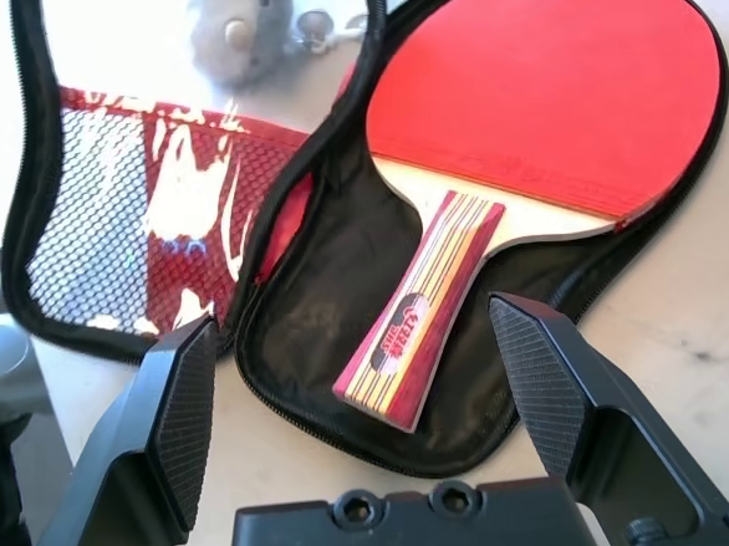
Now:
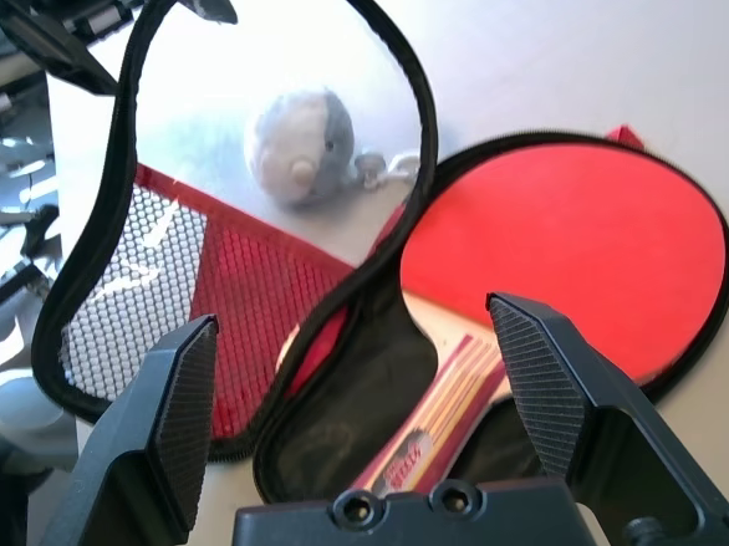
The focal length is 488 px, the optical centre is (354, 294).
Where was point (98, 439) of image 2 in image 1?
on the gripper
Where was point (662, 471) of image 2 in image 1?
on the gripper
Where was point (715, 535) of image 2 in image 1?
on the gripper
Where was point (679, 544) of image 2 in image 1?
on the gripper
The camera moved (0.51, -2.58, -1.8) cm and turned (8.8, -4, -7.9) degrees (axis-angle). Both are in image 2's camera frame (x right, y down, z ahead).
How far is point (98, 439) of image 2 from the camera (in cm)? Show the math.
Same point in image 1: it moves with the camera, so can't triangulate
Depth by eye ≈ 8.0 cm
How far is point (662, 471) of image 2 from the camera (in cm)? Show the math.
Same point in image 1: it moves with the camera, so can't triangulate
Depth by eye ≈ 6.9 cm
